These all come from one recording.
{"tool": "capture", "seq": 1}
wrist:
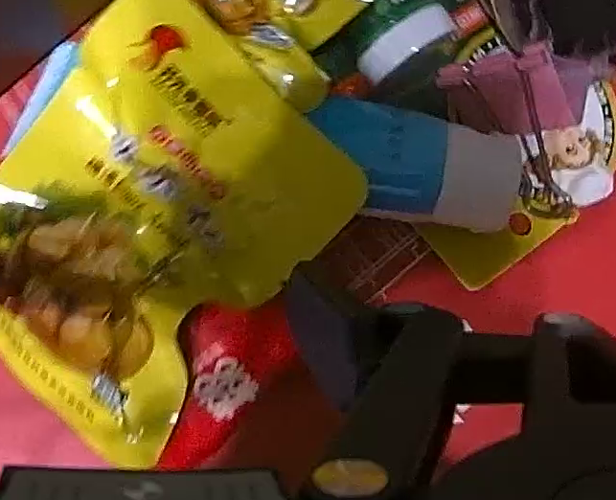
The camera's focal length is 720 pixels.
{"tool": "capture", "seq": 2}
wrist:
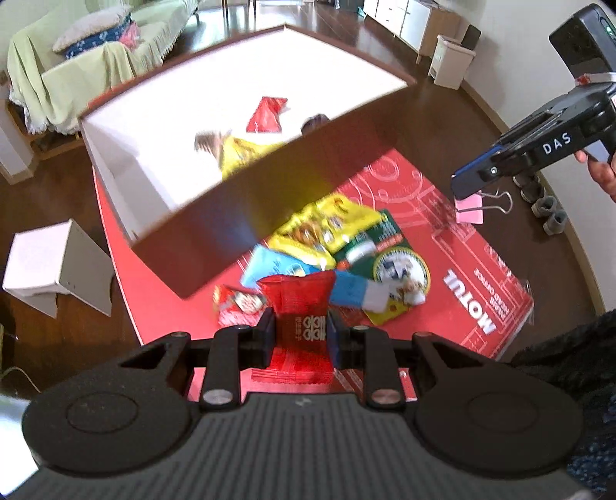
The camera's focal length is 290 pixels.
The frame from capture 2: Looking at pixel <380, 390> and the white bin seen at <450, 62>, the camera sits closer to pixel <380, 390>.
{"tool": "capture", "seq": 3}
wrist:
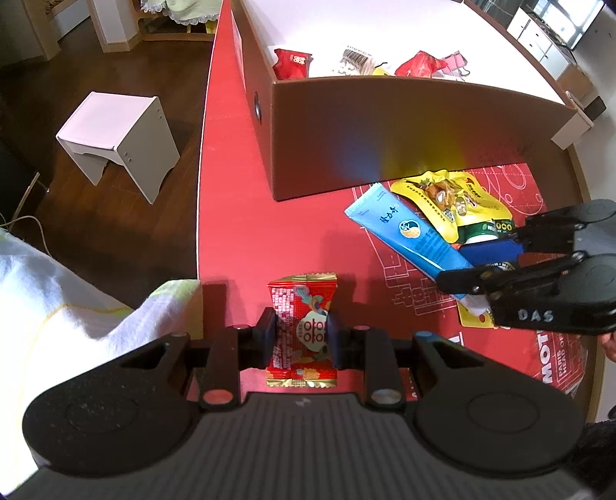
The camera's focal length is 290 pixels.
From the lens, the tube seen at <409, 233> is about 8.7 in away.
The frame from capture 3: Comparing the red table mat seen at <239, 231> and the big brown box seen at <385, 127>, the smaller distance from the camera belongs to the big brown box.
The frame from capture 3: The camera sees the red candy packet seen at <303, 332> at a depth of 6.0 in.
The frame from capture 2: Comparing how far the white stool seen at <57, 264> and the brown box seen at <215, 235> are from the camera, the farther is the white stool.
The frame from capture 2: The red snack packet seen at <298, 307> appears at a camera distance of 6.0 in.
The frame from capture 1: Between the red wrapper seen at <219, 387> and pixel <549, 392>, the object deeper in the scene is the red wrapper seen at <219, 387>.
